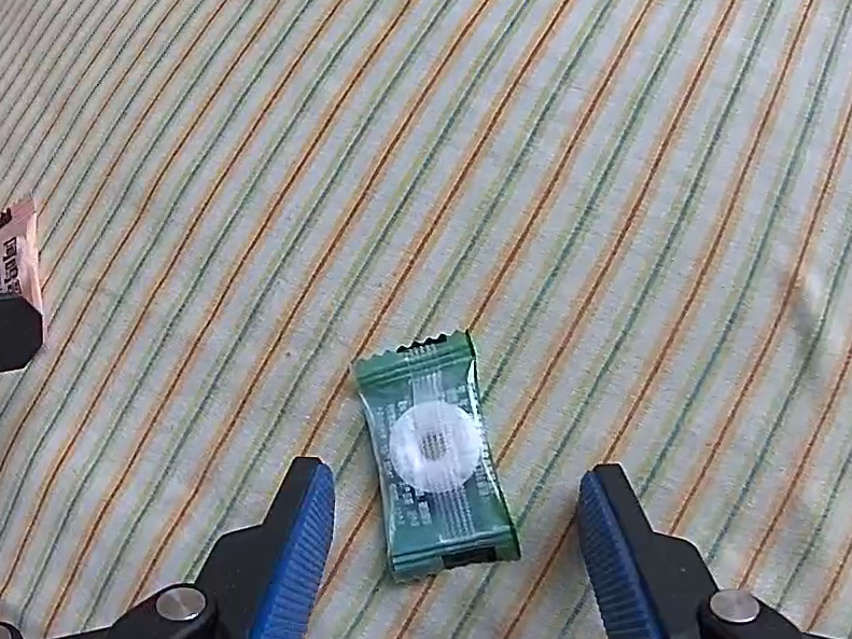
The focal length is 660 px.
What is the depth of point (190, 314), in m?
0.155
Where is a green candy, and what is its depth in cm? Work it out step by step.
Pixel: (434, 454)
Opposite edges: (412, 343), (456, 565)
Span in the image = √((456 - 412)² + (565 - 343)²) = 226 px
True span ≈ 4.7 cm
Distance from the camera = focal length · true span / span in the image = 660 · 4.7 / 226 = 13.7 cm
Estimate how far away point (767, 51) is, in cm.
14.6
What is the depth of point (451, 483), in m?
0.129
